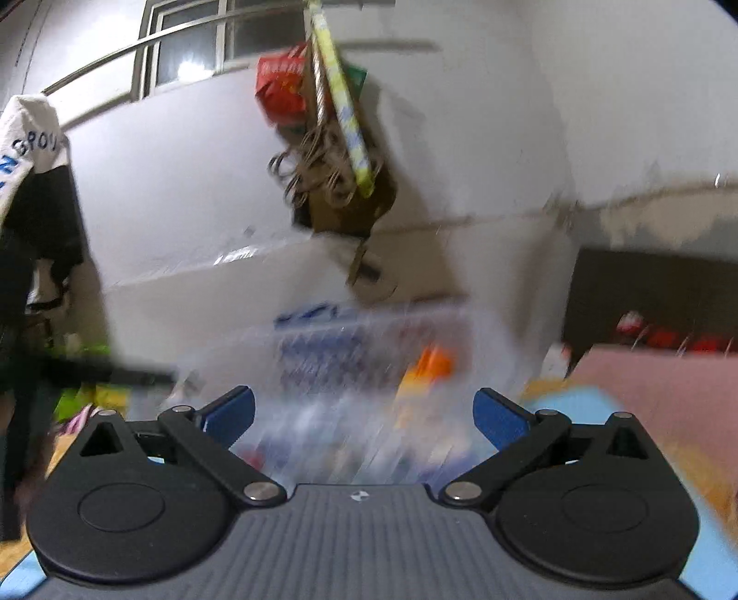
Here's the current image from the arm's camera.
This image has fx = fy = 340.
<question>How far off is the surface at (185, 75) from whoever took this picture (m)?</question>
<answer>0.981 meters</answer>
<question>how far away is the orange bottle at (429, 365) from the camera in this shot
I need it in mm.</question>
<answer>314 millimeters</answer>
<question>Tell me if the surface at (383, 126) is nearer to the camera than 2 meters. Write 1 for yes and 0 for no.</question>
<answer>1</answer>
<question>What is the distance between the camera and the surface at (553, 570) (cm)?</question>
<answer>3.3 centimeters</answer>
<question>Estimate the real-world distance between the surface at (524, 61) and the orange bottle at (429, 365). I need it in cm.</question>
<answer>144.7 centimeters</answer>
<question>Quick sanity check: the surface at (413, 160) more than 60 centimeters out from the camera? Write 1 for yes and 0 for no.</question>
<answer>1</answer>
